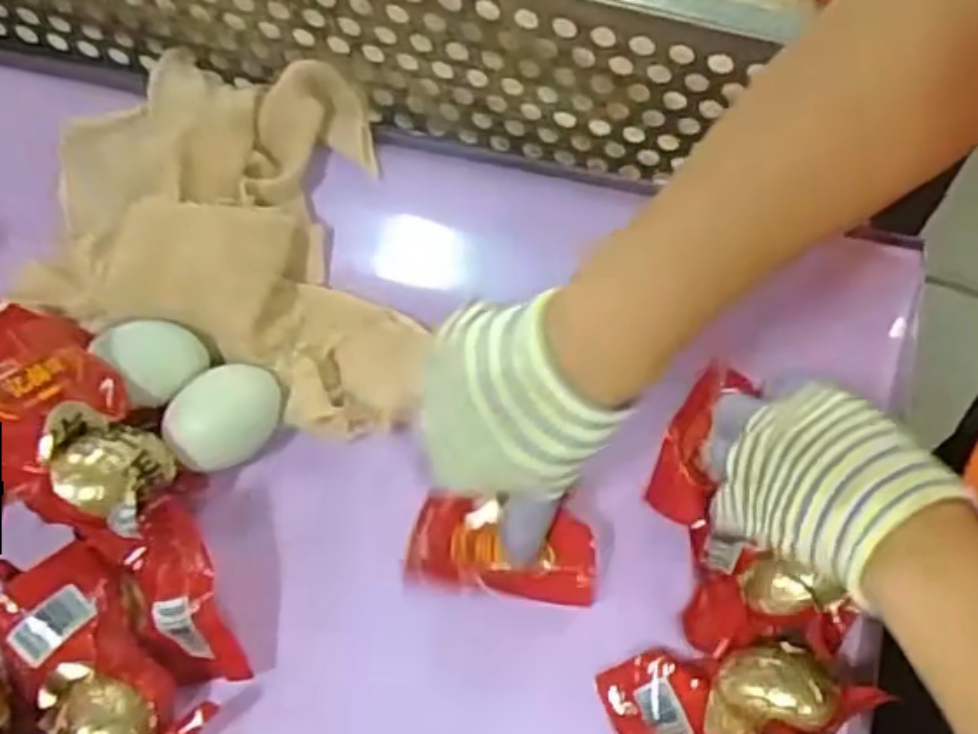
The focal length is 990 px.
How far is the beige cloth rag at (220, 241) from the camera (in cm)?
52.8
